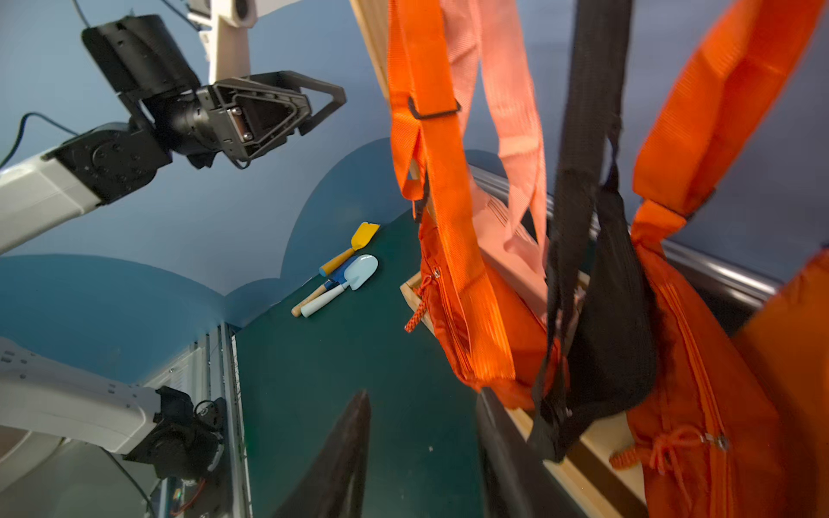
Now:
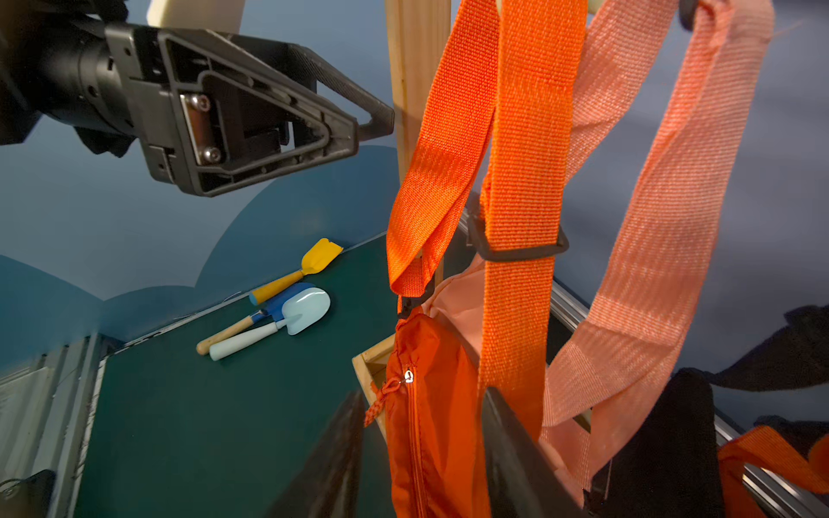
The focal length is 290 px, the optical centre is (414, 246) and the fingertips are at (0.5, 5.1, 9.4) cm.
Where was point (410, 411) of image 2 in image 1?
[441, 293]
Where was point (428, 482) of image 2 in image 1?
[457, 325]
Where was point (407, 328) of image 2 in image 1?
[427, 239]
